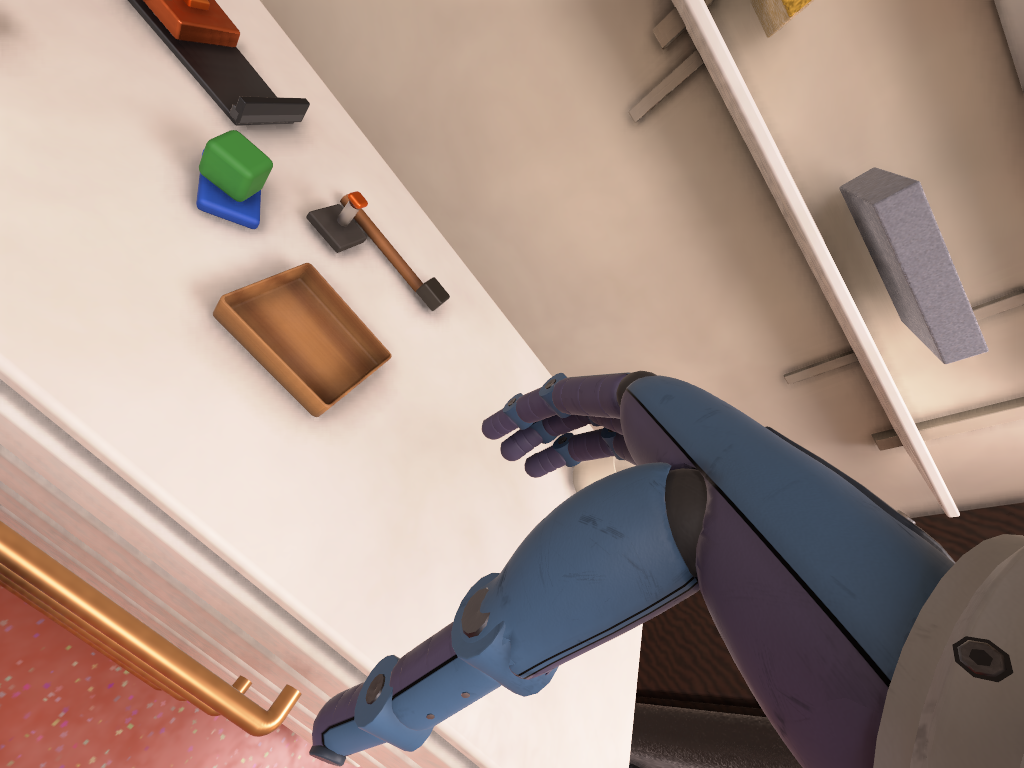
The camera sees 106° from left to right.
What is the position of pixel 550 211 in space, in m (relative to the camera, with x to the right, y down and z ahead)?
(0.107, -0.479, 1.089)

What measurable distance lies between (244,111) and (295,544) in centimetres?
53.3

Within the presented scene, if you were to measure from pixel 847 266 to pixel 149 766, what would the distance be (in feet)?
6.095

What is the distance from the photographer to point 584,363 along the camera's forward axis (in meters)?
1.313

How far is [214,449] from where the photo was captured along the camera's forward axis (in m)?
0.364

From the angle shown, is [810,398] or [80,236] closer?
[80,236]

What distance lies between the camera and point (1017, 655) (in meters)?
0.039

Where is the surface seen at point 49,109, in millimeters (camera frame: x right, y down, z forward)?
(-443, -263, 376)

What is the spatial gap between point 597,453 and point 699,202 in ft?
3.219

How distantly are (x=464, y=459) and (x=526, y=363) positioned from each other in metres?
0.284

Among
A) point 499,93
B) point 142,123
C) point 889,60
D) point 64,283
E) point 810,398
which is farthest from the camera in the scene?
point 810,398

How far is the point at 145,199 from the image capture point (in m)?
0.405

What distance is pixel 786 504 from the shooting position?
66 millimetres

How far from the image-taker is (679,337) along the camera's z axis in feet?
3.778

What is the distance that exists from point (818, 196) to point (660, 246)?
13.25 inches

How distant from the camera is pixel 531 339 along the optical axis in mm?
1337

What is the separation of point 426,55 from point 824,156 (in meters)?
0.959

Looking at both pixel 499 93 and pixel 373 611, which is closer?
pixel 373 611

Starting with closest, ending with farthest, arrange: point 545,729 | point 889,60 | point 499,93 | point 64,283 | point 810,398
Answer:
point 64,283 < point 545,729 < point 889,60 < point 499,93 < point 810,398

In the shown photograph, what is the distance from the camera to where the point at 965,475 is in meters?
1.076

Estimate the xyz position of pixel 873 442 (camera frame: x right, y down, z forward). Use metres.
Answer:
(1.029, 0.167, 1.116)

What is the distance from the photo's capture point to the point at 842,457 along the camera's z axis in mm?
1172
